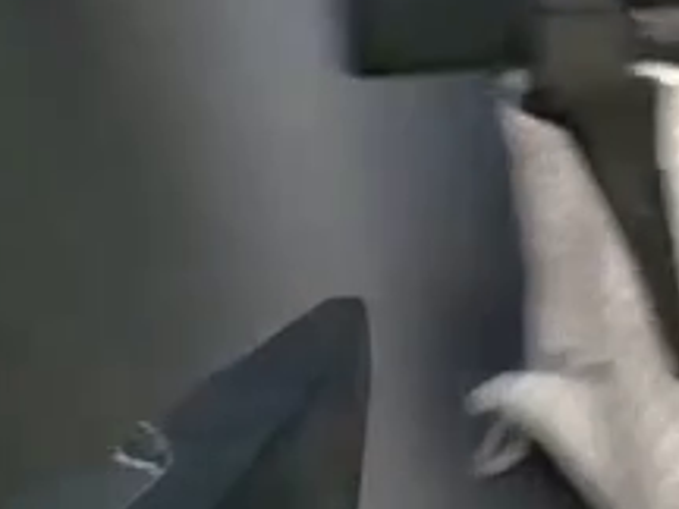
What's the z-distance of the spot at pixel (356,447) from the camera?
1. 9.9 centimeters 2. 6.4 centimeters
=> 1.
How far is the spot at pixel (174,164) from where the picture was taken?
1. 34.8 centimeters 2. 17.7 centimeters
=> 1.
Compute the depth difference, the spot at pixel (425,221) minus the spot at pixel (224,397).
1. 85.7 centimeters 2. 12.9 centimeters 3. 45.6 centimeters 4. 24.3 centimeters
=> 4.
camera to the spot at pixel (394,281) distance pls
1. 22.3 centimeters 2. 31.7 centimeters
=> 2.
